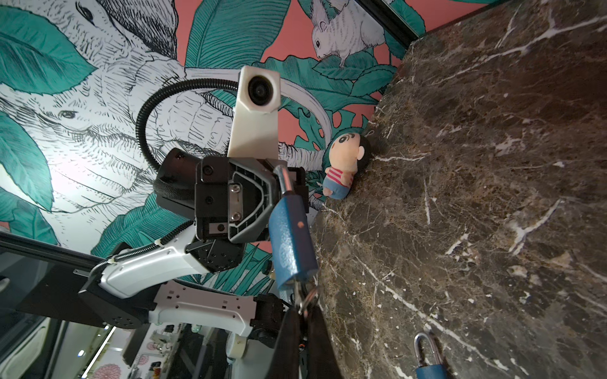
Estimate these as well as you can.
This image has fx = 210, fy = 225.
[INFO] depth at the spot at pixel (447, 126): 39.1 cm
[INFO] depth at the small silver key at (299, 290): 9.0 cm
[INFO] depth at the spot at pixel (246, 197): 17.1 cm
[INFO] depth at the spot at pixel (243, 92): 17.6 cm
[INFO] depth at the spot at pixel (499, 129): 31.0 cm
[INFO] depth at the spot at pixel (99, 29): 49.4 cm
